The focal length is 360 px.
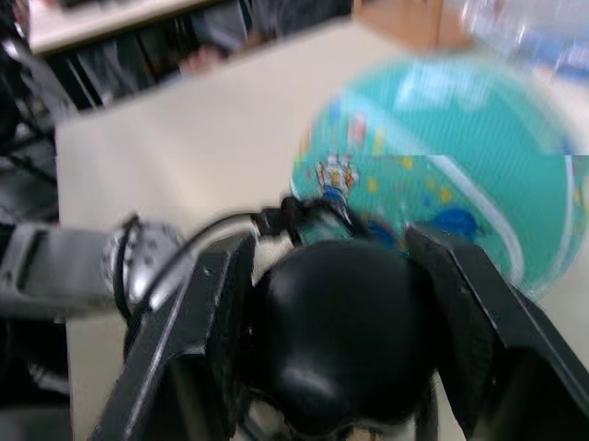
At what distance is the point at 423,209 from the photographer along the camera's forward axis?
16.8 centimetres

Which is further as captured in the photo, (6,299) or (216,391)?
(6,299)

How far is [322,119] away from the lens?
0.684 ft

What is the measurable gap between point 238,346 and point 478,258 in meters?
0.053

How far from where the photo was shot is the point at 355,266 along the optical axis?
8.0cm

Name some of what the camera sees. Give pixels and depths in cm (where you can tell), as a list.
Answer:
- ball [452, 183]: 16.3 cm
- black fitting [308, 216]

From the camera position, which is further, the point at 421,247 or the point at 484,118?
the point at 484,118

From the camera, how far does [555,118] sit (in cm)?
17.3

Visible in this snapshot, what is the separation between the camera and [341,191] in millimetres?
188

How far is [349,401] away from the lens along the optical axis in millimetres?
65

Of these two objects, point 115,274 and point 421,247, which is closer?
point 421,247

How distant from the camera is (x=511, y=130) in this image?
0.536ft

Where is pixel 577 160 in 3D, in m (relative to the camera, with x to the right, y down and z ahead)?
(0.142, -0.029, 0.177)

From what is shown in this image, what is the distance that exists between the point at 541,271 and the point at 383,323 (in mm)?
156

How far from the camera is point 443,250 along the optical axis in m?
0.076

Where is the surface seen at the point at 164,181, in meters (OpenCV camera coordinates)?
(-0.171, -0.048, 0.468)

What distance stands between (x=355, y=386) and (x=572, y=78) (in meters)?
0.562

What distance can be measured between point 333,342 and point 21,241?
257mm
